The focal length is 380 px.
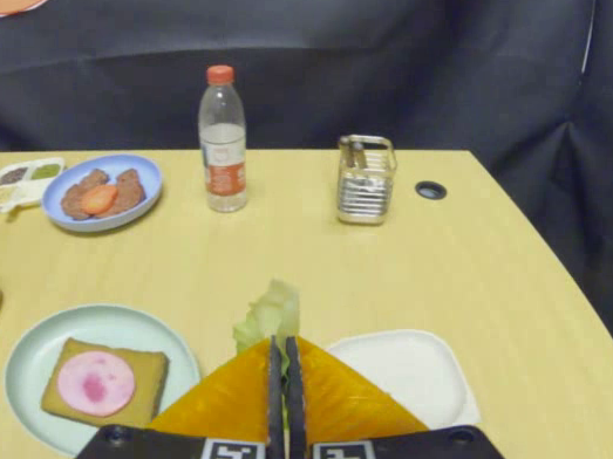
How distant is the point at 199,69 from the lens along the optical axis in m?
0.709

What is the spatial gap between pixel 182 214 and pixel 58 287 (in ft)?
0.751

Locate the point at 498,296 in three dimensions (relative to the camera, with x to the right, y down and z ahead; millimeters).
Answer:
(244, 107, 432)

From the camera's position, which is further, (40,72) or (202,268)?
(40,72)

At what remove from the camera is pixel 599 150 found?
0.675 m

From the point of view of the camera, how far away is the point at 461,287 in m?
0.450

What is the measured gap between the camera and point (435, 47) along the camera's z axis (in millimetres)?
705

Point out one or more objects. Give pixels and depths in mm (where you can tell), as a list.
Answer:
- light green plate (36, 348): 304 mm
- white tray (407, 370): 343 mm
- metal wire holder (366, 179)
- water bottle (224, 141)
- small divided dish (24, 180): 551 mm
- wooden table (471, 262): 485 mm

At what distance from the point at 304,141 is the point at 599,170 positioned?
28.84 inches

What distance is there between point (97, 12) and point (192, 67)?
0.891 ft

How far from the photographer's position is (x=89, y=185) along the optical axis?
556mm

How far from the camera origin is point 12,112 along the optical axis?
0.667 meters

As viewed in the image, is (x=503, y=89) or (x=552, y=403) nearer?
(x=552, y=403)

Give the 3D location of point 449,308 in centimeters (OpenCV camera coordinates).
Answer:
(17.0, 11.3, 42.1)

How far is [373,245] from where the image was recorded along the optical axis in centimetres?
51.7

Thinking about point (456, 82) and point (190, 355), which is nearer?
point (190, 355)

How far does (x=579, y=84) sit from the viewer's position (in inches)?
27.36

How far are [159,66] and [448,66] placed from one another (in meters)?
0.647
